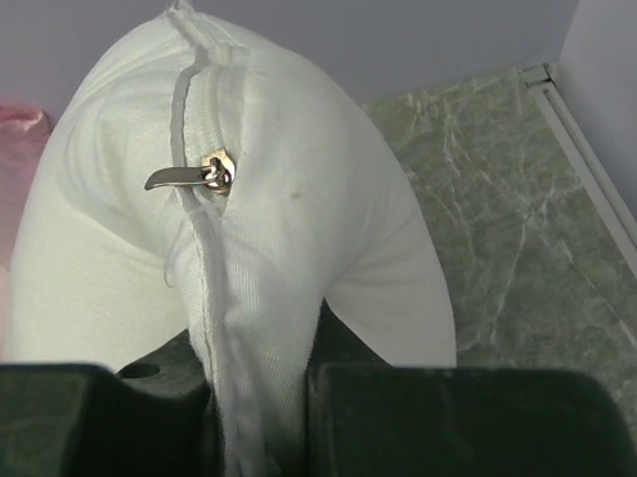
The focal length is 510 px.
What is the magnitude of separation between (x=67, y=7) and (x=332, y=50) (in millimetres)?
325

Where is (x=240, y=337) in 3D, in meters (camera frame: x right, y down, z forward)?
(-0.013, 0.016, 0.082)

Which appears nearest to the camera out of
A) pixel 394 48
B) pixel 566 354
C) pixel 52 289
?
pixel 52 289

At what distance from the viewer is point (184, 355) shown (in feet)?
0.271

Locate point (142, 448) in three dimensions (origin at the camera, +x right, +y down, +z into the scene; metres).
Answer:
(-0.014, 0.016, 0.040)

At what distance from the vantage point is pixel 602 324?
579 mm

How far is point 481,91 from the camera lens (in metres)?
0.743

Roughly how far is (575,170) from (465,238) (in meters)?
0.179

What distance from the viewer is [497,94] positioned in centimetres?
73.8

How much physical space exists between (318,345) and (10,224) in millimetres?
570

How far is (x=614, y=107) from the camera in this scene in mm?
664

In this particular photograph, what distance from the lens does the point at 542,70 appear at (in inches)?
29.91

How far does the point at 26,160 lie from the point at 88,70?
0.137 meters

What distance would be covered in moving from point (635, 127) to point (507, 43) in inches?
8.05

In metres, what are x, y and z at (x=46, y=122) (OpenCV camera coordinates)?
(-0.369, -0.157, 0.662)

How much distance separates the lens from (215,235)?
9.3cm

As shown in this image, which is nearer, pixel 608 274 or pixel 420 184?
pixel 608 274

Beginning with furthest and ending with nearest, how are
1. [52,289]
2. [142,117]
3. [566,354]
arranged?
[566,354] → [52,289] → [142,117]

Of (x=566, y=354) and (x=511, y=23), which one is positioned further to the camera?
(x=511, y=23)

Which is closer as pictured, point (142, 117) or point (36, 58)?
point (142, 117)

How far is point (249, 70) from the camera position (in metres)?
0.129

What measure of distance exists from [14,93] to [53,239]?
58.4 centimetres

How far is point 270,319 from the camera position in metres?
0.085
